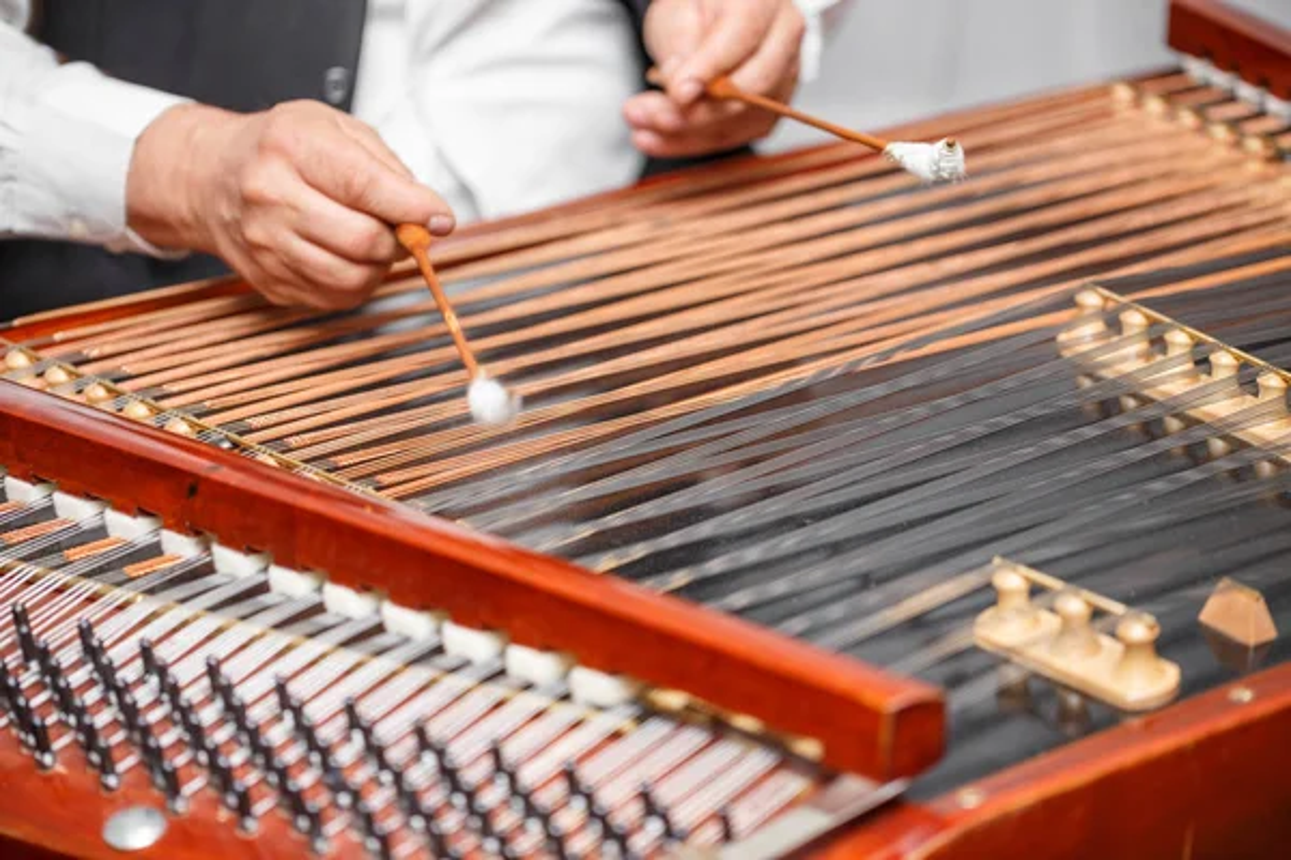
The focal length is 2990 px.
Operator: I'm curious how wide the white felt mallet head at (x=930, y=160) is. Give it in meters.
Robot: Approx. 0.023 m
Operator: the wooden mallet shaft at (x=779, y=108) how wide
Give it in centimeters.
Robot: Approx. 0.7 cm
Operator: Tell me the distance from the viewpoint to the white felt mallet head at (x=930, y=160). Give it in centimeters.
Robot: Approx. 153.5 cm
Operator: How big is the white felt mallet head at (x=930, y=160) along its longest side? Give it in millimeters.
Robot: Approx. 44 mm
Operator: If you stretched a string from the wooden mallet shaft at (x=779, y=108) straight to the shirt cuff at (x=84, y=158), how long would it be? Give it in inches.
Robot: Approx. 16.2 in
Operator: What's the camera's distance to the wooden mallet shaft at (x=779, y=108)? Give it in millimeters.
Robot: Approx. 1748 mm
